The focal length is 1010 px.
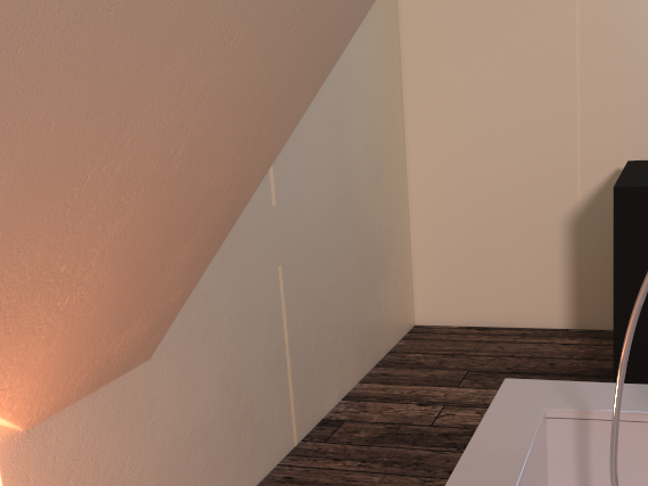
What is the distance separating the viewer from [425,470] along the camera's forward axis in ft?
9.85

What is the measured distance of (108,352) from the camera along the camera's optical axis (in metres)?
2.03

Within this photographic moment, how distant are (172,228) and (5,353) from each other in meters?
0.42

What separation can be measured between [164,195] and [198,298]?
0.93 meters

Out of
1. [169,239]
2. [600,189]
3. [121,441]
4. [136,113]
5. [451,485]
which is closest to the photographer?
[451,485]

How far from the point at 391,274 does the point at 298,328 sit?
1.11 metres

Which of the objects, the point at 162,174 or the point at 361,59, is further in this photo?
the point at 361,59

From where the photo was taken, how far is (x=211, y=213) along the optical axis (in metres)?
2.00

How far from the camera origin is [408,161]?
455 centimetres

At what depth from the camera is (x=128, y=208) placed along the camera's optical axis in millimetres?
1592

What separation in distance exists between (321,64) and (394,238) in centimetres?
244

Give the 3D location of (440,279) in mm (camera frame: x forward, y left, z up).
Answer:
(4623, -529, -168)

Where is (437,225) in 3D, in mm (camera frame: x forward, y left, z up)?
(4569, -511, 75)

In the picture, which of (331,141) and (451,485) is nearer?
(451,485)

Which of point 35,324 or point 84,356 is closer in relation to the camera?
point 35,324

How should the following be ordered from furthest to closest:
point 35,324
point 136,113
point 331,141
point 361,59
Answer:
point 361,59, point 331,141, point 35,324, point 136,113

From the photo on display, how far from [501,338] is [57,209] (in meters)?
3.26

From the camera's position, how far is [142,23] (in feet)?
4.05

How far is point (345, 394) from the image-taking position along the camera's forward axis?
375 centimetres

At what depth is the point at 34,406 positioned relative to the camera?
73.0 inches

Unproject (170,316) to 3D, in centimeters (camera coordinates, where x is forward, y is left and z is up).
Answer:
(226, 35, -17)

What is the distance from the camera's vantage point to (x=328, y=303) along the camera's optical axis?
3560mm

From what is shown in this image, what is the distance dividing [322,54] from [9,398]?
857mm
